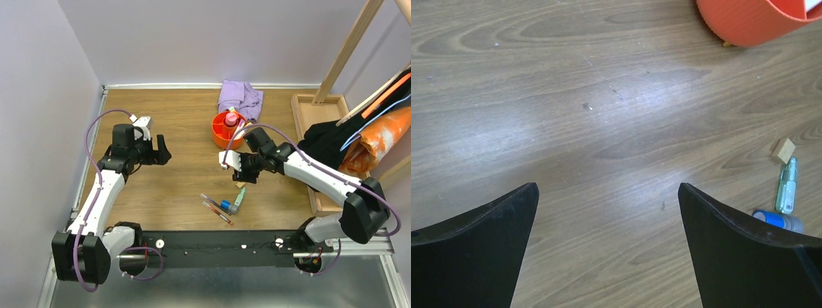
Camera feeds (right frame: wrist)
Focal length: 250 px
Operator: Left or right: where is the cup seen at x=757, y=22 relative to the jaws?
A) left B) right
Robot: B)
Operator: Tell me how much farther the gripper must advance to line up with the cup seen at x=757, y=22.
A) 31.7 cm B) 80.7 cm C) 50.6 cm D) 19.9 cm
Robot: D)
